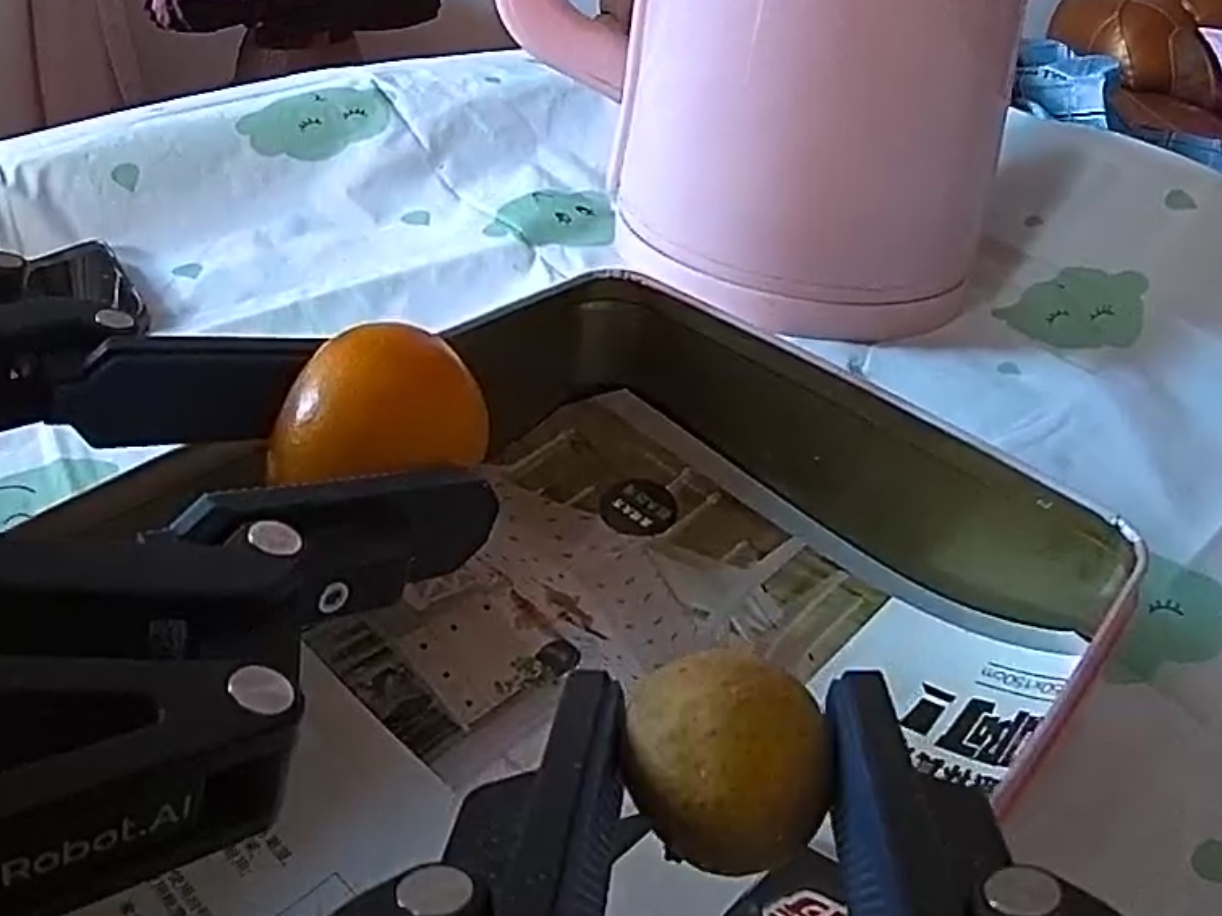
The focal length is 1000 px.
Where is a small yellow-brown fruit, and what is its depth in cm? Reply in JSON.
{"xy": [725, 743], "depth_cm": 10.5}
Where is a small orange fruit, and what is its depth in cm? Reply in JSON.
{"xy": [384, 400], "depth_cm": 14.8}
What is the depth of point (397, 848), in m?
0.16
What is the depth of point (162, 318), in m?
0.28
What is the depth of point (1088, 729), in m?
0.20
